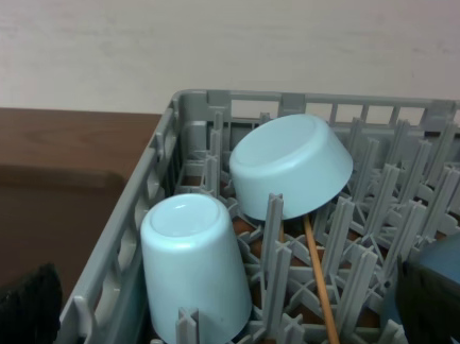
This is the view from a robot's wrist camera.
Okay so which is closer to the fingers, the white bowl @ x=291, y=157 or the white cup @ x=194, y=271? The white cup.
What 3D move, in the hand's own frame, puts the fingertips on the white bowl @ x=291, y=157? 5.6 cm right, then 4.0 cm down, then 18.7 cm forward.
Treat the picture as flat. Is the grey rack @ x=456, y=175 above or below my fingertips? Above.
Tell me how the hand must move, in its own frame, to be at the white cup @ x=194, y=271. 1.5 cm left, then 6.7 cm down, then 8.4 cm forward.
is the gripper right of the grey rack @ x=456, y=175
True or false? False.
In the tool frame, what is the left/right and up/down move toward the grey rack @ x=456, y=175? 20.9 cm right, then 6.5 cm down.
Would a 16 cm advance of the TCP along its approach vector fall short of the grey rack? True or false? True.
